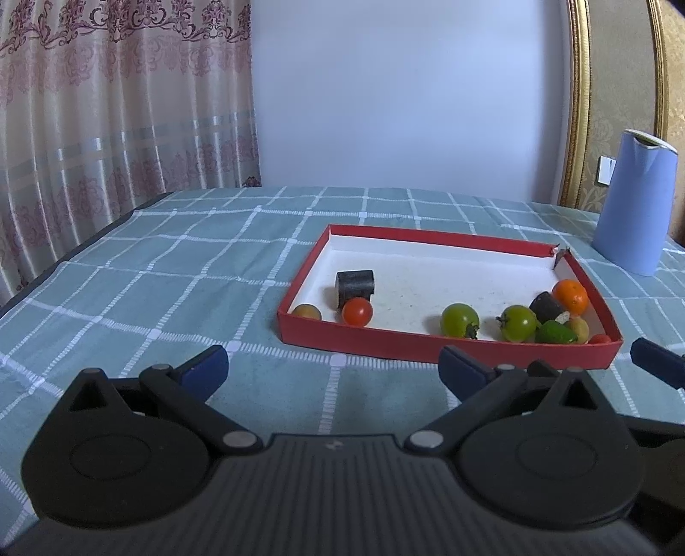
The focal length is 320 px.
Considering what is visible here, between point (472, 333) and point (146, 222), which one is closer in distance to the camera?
point (472, 333)

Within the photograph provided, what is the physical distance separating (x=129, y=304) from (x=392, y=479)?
35.3cm

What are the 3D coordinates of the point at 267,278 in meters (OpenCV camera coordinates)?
(-0.075, 0.009, 0.353)

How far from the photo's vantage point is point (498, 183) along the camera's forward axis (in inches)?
39.20

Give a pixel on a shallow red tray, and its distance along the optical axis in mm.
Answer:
(385,347), 237 mm

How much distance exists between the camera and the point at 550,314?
0.789 ft

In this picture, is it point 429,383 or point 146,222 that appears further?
point 146,222

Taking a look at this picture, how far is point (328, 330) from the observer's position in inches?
9.52

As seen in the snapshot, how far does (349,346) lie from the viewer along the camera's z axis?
0.25m

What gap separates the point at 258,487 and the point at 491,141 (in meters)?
1.15

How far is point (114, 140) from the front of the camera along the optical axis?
29.26 inches

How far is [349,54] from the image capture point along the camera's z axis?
0.97 metres

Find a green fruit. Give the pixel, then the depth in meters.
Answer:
(554,332), 0.218 meters

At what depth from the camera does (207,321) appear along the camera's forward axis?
28.8 cm

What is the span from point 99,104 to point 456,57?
1128mm

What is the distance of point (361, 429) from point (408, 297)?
158mm

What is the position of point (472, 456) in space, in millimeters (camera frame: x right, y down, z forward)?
(28, 37, 51)

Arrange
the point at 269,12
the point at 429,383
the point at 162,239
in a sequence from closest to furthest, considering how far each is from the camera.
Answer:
the point at 429,383
the point at 162,239
the point at 269,12

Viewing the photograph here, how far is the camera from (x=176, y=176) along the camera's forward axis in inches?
36.83

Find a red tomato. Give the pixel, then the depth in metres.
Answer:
[357,311], 0.268 metres

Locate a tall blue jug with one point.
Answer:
(632, 205)
